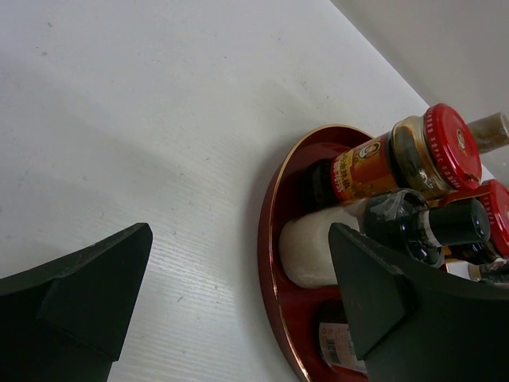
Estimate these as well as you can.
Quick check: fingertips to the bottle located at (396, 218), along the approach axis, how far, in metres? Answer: 0.026 m along the approach axis.
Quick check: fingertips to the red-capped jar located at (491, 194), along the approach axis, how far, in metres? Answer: 0.064 m along the approach axis.
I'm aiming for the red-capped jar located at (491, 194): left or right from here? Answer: That's right.
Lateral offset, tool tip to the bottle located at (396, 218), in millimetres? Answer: I'd say 95 mm to the right.
